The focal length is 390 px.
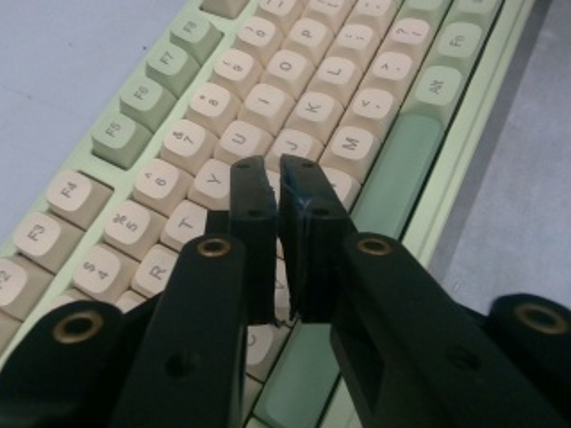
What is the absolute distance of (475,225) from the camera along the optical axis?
0.154 metres

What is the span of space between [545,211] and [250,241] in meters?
0.127

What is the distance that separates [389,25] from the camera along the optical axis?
16.6cm

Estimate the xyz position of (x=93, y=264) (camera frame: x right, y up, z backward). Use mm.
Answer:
(-65, -17, -125)

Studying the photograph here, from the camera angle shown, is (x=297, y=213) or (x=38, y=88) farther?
(x=38, y=88)

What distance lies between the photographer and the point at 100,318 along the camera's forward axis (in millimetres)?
61

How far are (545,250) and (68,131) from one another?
0.730 feet

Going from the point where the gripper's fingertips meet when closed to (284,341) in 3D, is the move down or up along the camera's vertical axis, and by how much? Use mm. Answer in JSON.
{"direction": "down", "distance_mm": 44}

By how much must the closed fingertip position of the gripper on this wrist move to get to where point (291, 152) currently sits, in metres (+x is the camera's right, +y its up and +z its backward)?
(0.007, 0.018, -0.033)

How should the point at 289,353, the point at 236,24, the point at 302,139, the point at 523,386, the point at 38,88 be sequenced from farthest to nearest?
the point at 38,88 > the point at 236,24 > the point at 302,139 > the point at 289,353 > the point at 523,386

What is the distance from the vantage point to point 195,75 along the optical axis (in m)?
0.161

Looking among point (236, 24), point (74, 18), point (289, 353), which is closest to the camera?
point (289, 353)

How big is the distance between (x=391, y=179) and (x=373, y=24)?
7.2 cm

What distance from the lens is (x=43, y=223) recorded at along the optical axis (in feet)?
0.426

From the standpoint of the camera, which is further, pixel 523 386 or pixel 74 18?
pixel 74 18

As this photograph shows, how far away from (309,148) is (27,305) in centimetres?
11.3

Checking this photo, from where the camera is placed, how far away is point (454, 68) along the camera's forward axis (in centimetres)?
15.4

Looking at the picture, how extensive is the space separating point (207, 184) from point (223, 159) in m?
0.012

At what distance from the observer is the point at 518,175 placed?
16.1 cm

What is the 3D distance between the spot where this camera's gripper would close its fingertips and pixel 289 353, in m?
0.047

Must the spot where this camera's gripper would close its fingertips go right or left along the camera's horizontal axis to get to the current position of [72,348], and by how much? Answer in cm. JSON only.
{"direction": "left", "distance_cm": 2.7}

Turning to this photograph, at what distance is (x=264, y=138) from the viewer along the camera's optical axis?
0.146 meters

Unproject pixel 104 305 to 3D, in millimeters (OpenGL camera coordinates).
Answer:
(-31, -16, -63)

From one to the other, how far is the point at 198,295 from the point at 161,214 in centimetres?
8.0

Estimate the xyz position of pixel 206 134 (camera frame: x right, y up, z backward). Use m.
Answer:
(-0.030, 0.030, -0.144)

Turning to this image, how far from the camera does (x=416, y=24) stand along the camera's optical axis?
159 mm

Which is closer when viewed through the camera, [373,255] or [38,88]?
[373,255]
